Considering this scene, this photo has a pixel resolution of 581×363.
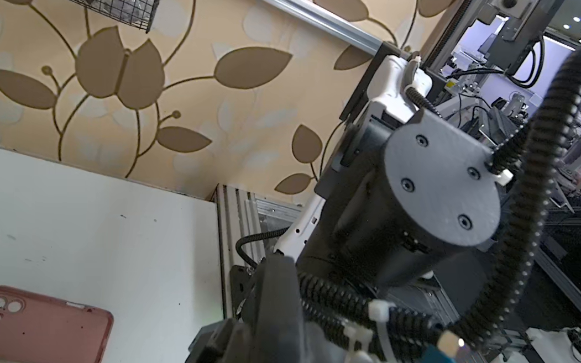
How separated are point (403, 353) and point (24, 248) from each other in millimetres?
561

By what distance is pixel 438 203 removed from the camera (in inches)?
6.42

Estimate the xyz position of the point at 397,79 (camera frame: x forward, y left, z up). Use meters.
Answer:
(0.418, -0.122, 0.111)

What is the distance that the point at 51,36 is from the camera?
1.938 ft

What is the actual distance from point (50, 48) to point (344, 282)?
25.51 inches

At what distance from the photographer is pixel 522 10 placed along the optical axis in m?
0.661

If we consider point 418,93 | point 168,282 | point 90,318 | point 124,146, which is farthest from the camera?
point 124,146

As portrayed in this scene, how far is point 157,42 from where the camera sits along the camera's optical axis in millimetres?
630

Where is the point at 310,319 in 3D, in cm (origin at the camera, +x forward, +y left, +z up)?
(18.9, -1.0, -6.1)

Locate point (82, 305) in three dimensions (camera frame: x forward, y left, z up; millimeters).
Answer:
(497, 274, -149)

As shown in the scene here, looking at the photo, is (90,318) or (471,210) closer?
(471,210)

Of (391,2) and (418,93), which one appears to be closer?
(418,93)

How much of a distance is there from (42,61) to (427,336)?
719mm

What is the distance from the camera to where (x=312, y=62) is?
2.325 feet

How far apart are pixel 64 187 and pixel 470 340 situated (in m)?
0.663

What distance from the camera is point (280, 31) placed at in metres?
0.660

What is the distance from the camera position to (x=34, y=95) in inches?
25.25

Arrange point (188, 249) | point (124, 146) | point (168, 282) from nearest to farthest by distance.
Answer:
point (168, 282) → point (188, 249) → point (124, 146)

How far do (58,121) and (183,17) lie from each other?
30.9 cm

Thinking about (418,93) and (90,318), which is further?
(90,318)

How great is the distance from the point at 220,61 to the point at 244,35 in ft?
0.207

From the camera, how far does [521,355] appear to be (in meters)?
0.896

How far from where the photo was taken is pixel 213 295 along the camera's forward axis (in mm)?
617
